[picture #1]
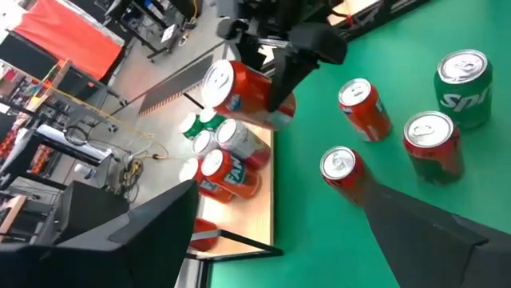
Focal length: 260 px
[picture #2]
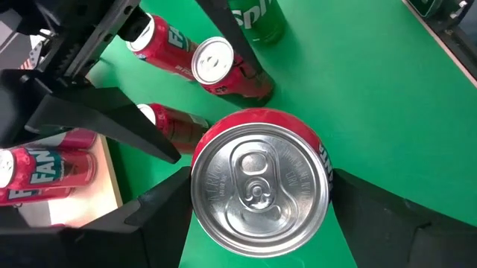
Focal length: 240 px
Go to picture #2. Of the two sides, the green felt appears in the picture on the right.
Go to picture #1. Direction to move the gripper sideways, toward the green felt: right.
